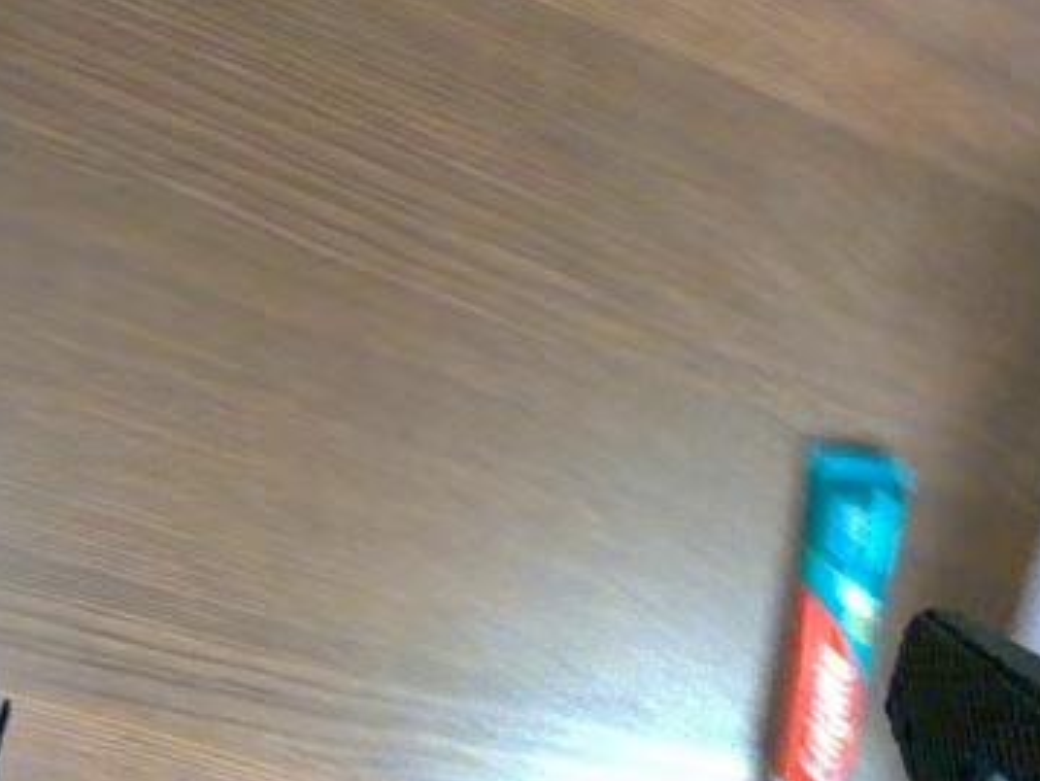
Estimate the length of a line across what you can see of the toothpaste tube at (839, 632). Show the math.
Actual span: about 2.7 cm
Opposite edges: (793, 627), (871, 637)
Apparent span = sqrt((871 - 793)^2 + (637 - 627)^2) = 79 px
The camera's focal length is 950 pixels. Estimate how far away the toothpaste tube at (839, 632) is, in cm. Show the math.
Distance = focal length * actual span / apparent span = 950 * 2.7 / 79 = 32.5 cm
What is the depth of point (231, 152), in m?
0.311
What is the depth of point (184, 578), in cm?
32.5
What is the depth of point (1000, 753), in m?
0.078
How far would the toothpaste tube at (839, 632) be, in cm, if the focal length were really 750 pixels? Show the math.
Distance = focal length * actual span / apparent span = 750 * 2.7 / 79 = 25.6 cm
